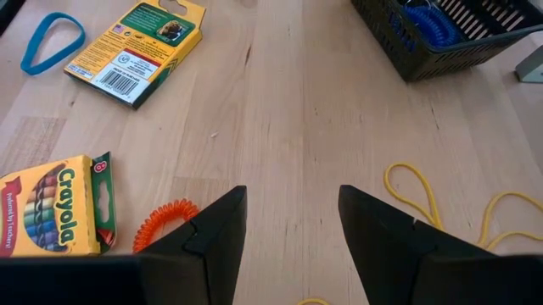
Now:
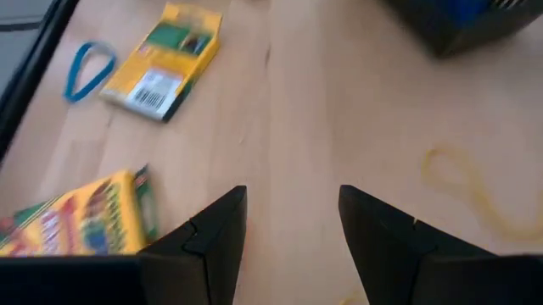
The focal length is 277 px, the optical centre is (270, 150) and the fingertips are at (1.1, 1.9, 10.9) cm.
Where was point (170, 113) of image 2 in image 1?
[141, 100]
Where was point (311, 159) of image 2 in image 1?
[283, 163]
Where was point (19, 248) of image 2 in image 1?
out of view
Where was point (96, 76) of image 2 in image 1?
[61, 50]
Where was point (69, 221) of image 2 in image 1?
[11, 204]
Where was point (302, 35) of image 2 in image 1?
[285, 39]
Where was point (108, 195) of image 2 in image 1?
[60, 180]
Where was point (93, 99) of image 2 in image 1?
[57, 74]
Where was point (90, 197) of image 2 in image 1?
[39, 180]
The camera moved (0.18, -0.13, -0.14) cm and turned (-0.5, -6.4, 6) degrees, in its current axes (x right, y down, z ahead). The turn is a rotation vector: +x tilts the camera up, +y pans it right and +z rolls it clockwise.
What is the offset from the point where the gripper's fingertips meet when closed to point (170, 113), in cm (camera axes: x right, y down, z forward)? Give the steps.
Same point in image 1: (141, 100)
Lens distortion: small
Corrected for the turn = (141, 100) rotated by (0.5, 6.4, -6) degrees = (172, 111)
Shift in x = 172 − 170 = 2 px, too small to triangulate
Estimated depth ≈ 23.3 cm
Right of the camera = (x − centre x) × depth ÷ focal length = (170 − 270) × 23.3 ÷ 277 = -8.4 cm
Down from the camera = (y − centre y) × depth ÷ focal length = (113 − 150) × 23.3 ÷ 277 = -3.1 cm
Offset = (right, down, depth) − fingertips = (-8.4, -3.1, 23.3) − (1.1, 1.9, 10.9) = (-9.5, -5.0, 12.4) cm
Between the fingers? no
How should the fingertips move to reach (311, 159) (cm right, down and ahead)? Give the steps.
Same point in image 1: (283, 163)
Lens distortion: small
Corrected for the turn = (283, 163) rotated by (0.5, 6.4, -6) degrees = (315, 158)
Shift in x = 315 − 311 = 4 px, too small to triangulate
Estimated depth ≈ 20.6 cm
Right of the camera = (x − centre x) × depth ÷ focal length = (311 − 270) × 20.6 ÷ 277 = 3.0 cm
Down from the camera = (y − centre y) × depth ÷ focal length = (159 − 150) × 20.6 ÷ 277 = 0.7 cm
Offset = (right, down, depth) − fingertips = (3.0, 0.7, 20.6) − (1.1, 1.9, 10.9) = (1.9, -1.2, 9.7) cm
Between the fingers? no
